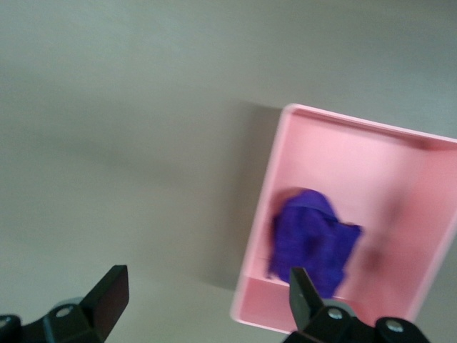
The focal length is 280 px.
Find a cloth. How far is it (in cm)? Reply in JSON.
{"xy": [313, 242], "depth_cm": 43.1}
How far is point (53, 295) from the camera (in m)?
0.556
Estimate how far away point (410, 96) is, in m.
0.400
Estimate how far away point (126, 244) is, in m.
0.508
